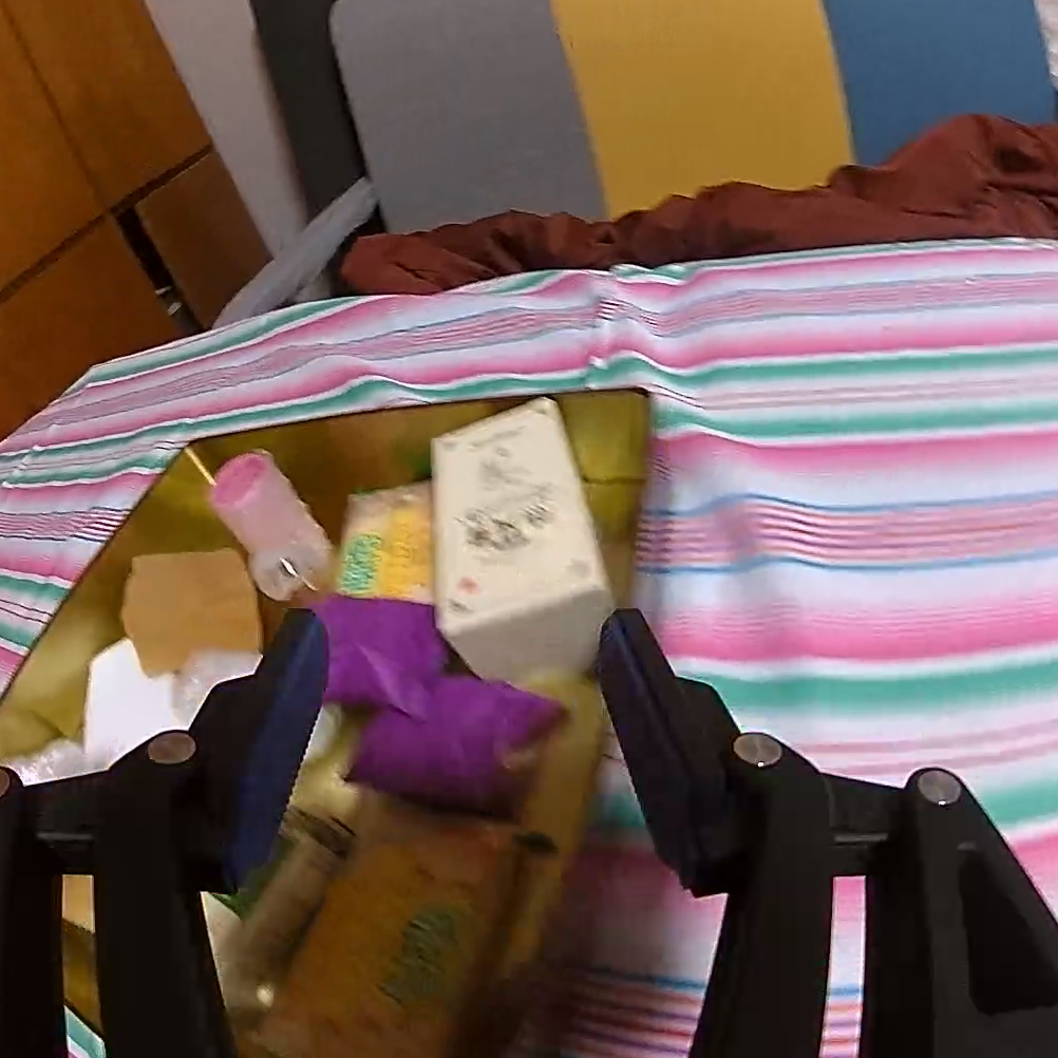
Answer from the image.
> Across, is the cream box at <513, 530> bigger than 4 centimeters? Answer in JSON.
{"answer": true}
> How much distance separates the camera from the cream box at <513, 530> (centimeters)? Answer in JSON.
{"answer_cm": 21.2}
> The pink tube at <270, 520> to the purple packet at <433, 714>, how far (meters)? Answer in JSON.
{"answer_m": 0.128}
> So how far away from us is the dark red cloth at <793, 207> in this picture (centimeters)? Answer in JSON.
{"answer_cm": 39.7}
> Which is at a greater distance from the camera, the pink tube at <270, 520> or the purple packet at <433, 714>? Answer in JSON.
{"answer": "pink tube"}
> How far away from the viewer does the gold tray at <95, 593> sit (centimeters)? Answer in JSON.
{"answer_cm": 29.9}
